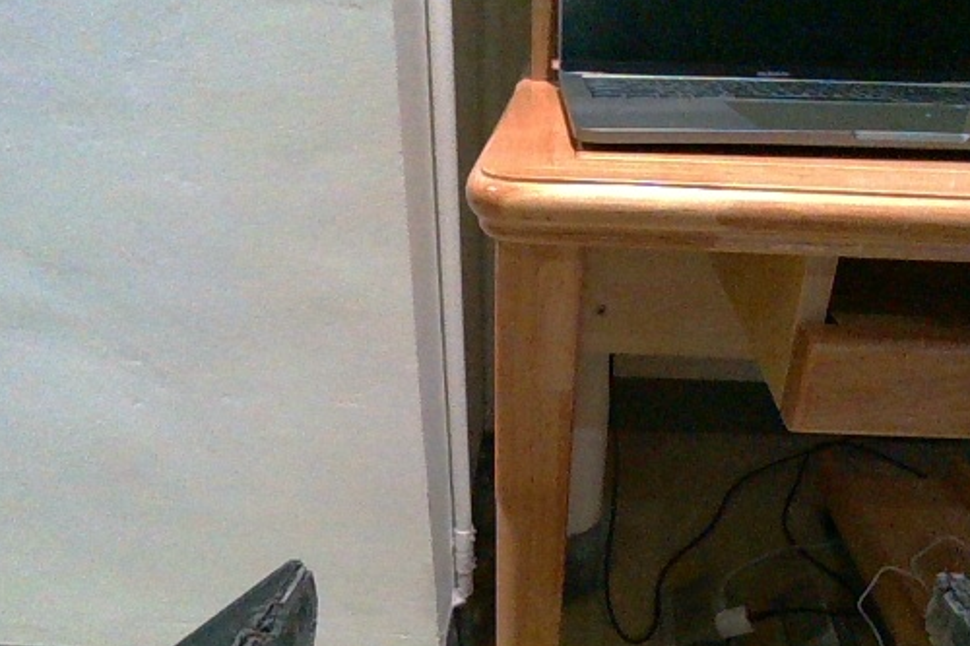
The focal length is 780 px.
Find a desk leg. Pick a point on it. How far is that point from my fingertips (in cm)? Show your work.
Where the fingertips would meet: at (620, 597), depth ≈ 10.2 cm
Desk leg: at (538, 276), depth ≈ 33.3 cm
Ahead = object depth - fingertip depth = 33.3 - 10.2 = 23.1 cm
Right of the fingertips ≈ -1.5 cm
Down from the fingertips ≈ -8.9 cm
Total distance = √(ahead² + right² + down²) = √(23.1² + (-1.5)² + (-8.9)²) = 24.8 cm
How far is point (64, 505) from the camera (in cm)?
78.6
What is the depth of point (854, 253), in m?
0.317
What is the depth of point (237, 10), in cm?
55.7
